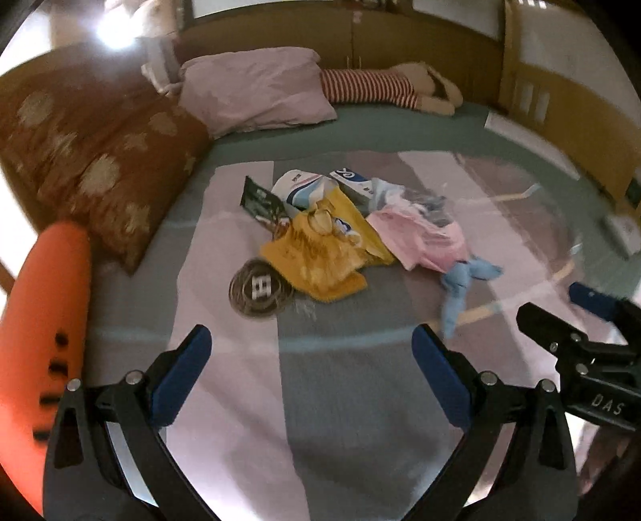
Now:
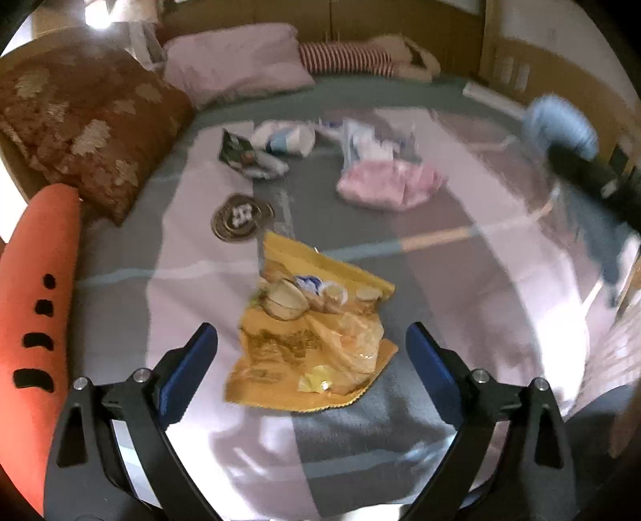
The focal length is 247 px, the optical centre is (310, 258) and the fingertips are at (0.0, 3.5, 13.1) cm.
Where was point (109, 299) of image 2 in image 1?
[123, 358]
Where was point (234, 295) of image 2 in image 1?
[254, 382]
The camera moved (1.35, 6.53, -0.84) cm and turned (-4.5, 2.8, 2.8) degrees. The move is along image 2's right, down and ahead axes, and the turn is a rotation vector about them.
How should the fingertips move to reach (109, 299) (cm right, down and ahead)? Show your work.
Match in image 1: (123, 358)
Lens distortion: too large to triangulate
Estimated depth ≈ 22.0 cm
Right of the camera ≈ -24.2 cm
Down from the camera ≈ 5.0 cm
From the fingertips = (right, down, depth) - fingertips = (-24.2, 5.0, 22.0) - (0.0, 3.5, 13.1) = (-24.2, 1.5, 8.9) cm
If I closed now, would that point be between the fingertips? no
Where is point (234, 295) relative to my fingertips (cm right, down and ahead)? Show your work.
Match in image 1: (254, 382)
Lens distortion: too large to triangulate
Estimated depth ≈ 22.2 cm
Right of the camera ≈ -7.1 cm
Down from the camera ≈ 3.5 cm
From the fingertips = (right, down, depth) - fingertips = (-7.1, 3.5, 22.2) - (0.0, 3.5, 13.1) = (-7.1, 0.0, 9.1) cm
If I closed now, would that point be between the fingertips? no
